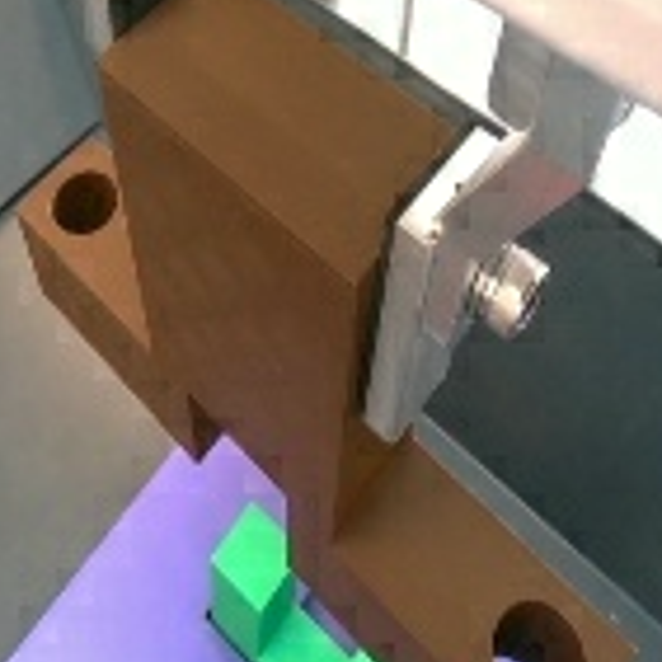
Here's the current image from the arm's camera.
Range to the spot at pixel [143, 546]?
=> The spot at pixel [143, 546] sits about 37.8 centimeters away.
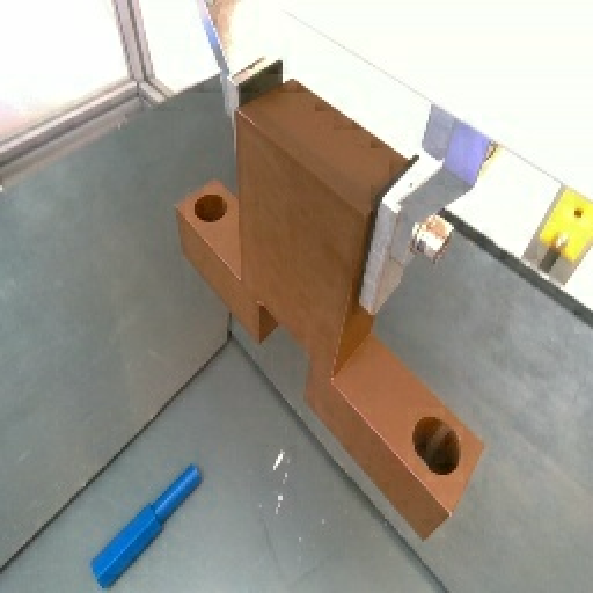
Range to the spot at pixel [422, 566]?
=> The spot at pixel [422, 566] sits about 32.3 centimeters away.
